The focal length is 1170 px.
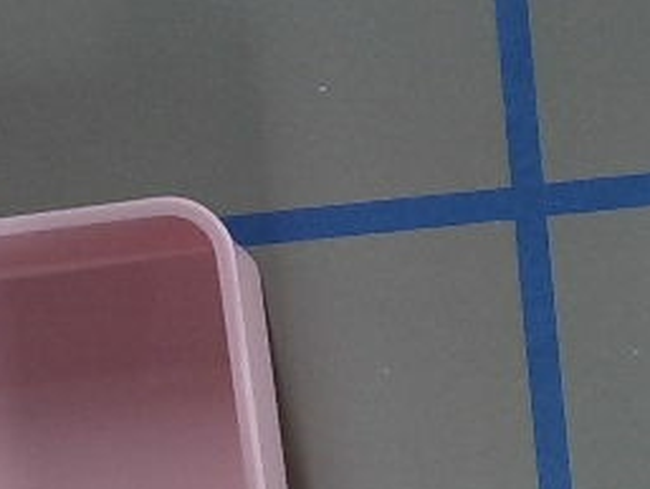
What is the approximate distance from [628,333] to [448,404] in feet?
0.20

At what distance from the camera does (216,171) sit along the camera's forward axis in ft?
1.21

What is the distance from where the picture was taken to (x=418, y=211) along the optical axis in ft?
1.20

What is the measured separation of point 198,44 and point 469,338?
0.13m

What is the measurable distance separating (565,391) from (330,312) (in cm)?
7.7

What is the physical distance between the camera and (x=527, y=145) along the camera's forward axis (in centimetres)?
36.2

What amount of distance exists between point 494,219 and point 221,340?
9.4cm

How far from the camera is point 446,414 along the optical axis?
36.4 cm

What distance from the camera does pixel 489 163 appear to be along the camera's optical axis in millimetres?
363

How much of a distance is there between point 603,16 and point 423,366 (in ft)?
0.40

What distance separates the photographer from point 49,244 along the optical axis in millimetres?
309

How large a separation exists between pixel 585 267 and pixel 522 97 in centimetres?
5.6

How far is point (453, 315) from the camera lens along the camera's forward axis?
14.32 inches

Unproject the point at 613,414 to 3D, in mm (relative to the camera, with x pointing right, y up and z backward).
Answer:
(89, -52, -360)

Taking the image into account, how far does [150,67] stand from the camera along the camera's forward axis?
0.37 meters

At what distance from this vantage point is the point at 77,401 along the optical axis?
0.37 meters

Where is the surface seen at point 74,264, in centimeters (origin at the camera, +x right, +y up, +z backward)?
(-7.9, -0.6, -37.0)

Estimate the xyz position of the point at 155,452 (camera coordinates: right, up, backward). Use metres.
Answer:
(-0.053, -0.065, -0.368)
